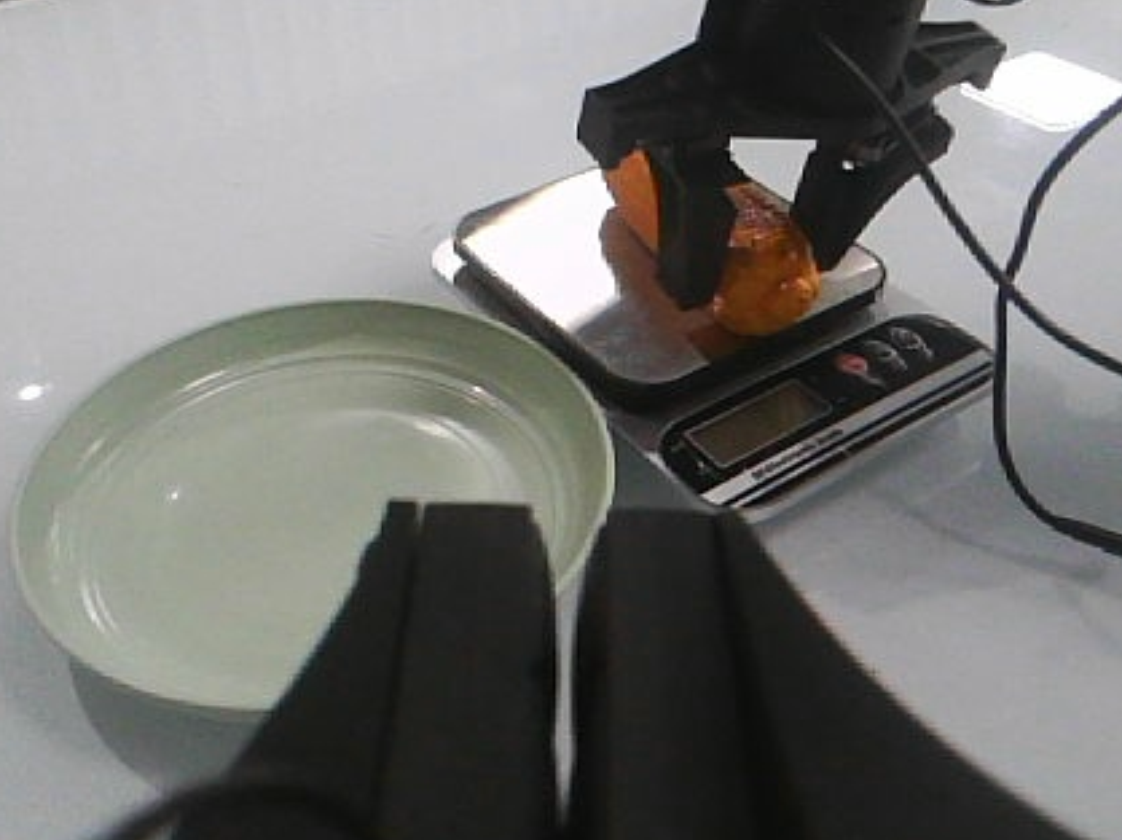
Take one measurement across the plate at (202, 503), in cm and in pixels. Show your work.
Real span ≈ 19.4 cm
Edges: (31, 605), (572, 376)
Span in pixels = sqrt((572 - 31)^2 + (605 - 376)^2) = 587 px
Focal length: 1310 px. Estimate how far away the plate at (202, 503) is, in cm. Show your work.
Distance = focal length * real span / span in pixels = 1310 * 19.4 / 587 = 43.3 cm
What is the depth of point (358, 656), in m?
0.089
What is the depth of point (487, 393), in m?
0.502
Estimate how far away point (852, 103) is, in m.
0.422
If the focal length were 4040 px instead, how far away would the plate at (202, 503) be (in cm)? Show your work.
Distance = focal length * real span / span in pixels = 4040 * 19.4 / 587 = 133.5 cm
